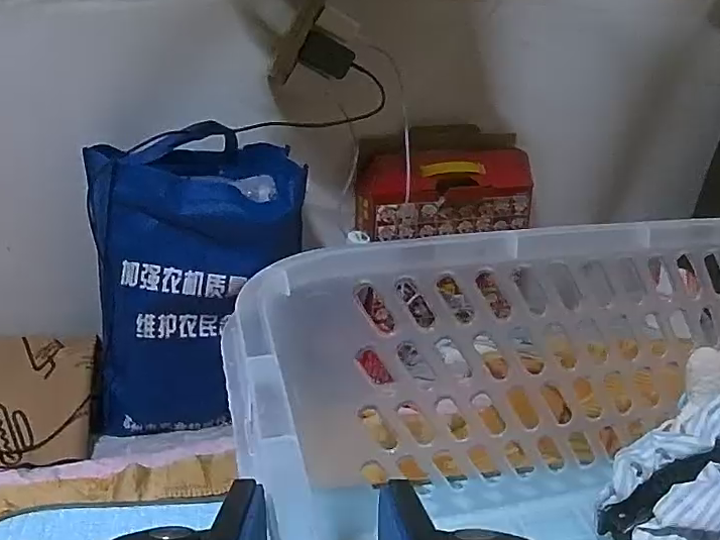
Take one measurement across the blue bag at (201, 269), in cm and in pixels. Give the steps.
True size ≈ 37.9 cm
Edge pixels: (193, 125), (211, 424)
Size in the image = √((211 - 193)² + (424 - 125)²) = 300 px
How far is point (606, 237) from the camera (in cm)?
29.9
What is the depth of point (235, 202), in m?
0.86
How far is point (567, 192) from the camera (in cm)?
119.8
